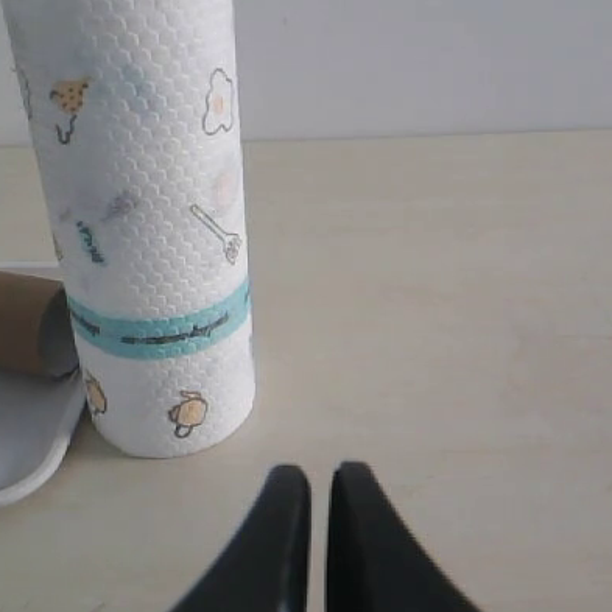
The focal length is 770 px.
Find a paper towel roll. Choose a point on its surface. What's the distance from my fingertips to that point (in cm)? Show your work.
Where the fingertips would meet: at (322, 517), depth ≈ 12.0 cm
Paper towel roll: at (122, 53), depth ≈ 26.3 cm
Ahead = object depth - fingertip depth = 26.3 - 12.0 = 14.3 cm
Right of the fingertips ≈ -6.9 cm
Down from the fingertips ≈ -12.1 cm
Total distance = √(ahead² + right² + down²) = √(14.3² + (-6.9)² + (-12.1)²) = 20.0 cm
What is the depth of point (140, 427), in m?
0.36
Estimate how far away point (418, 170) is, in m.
0.64
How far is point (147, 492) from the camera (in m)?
0.35
